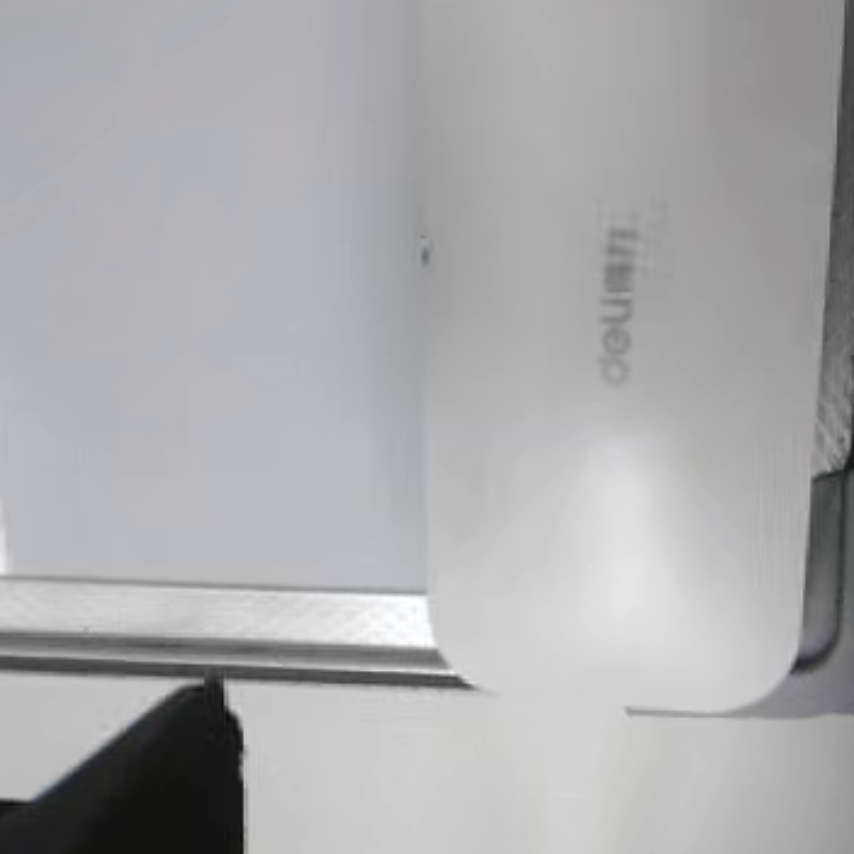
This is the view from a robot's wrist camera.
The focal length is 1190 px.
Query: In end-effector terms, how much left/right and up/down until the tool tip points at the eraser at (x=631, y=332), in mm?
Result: 9 right / 20 up
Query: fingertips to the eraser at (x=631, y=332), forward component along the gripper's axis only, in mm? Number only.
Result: 84
